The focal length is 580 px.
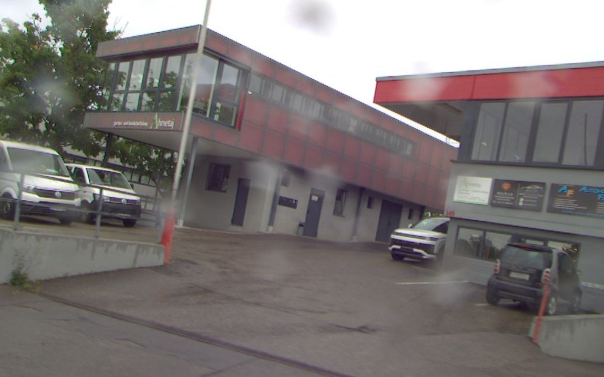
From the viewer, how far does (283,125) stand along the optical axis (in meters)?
24.1

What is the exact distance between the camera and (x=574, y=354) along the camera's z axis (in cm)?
1114

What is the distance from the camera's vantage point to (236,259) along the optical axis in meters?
14.5

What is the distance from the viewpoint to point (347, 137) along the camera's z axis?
26914 millimetres

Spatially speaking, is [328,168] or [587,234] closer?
[587,234]

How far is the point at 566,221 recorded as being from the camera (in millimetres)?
15989

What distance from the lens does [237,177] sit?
85.3 ft

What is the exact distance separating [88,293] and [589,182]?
523 inches

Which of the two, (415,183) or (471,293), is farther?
(415,183)

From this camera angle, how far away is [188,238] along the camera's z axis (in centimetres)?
1829

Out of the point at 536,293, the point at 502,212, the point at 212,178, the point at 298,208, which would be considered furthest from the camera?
the point at 212,178

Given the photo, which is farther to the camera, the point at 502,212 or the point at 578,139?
the point at 578,139

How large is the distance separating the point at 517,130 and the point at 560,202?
5578 mm

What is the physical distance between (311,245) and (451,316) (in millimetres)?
11761

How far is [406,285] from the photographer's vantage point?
48.8ft

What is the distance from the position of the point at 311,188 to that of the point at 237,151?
14.4 feet

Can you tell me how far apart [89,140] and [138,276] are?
20.6m

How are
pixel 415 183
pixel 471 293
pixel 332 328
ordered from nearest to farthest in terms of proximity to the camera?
pixel 332 328
pixel 471 293
pixel 415 183

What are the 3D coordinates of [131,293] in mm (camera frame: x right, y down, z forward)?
(-2507, 1493, 8484)

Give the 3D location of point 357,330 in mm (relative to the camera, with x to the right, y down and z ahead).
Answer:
(793, 1958, 8172)

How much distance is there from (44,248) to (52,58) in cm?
2048

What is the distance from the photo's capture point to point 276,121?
23853mm

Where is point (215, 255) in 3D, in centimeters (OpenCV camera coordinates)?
(-218, 163, 1454)
